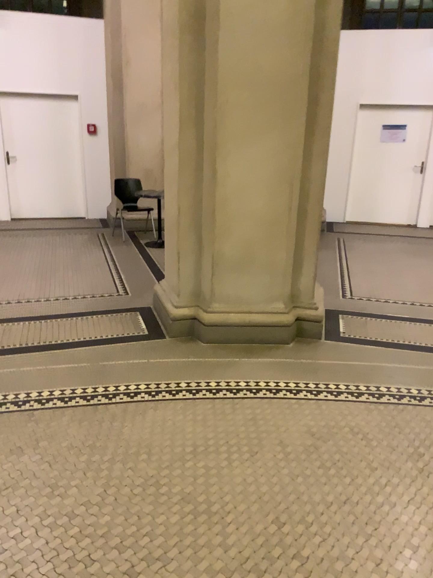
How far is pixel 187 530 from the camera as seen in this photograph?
186cm

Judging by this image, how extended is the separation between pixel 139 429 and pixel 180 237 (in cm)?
158

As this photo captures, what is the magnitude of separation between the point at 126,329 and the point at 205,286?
72 centimetres

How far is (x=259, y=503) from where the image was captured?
2012 millimetres

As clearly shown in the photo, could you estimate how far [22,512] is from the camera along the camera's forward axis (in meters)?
1.94

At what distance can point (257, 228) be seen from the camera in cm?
340

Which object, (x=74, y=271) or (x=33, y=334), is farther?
(x=74, y=271)

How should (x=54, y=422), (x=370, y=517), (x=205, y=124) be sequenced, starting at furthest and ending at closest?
(x=205, y=124)
(x=54, y=422)
(x=370, y=517)

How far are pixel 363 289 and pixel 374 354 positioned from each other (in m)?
1.54

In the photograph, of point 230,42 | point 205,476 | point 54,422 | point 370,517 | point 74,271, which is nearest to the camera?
point 370,517

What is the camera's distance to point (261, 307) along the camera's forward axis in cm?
358

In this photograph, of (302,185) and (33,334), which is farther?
(33,334)

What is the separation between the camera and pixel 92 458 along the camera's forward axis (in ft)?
7.45

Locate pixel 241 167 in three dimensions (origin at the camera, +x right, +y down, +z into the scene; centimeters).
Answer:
(18, -79, 325)

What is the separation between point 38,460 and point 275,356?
168cm

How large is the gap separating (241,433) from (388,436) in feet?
2.53

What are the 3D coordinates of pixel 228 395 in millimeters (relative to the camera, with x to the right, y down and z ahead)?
(74, 677, 2869)

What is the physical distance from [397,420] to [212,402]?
1.04 meters

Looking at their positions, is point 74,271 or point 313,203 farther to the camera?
point 74,271

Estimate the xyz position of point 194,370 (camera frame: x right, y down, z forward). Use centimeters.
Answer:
(-14, 56, 306)

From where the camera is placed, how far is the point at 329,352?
11.4 feet

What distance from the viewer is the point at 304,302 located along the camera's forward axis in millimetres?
3725

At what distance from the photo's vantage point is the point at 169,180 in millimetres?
3738
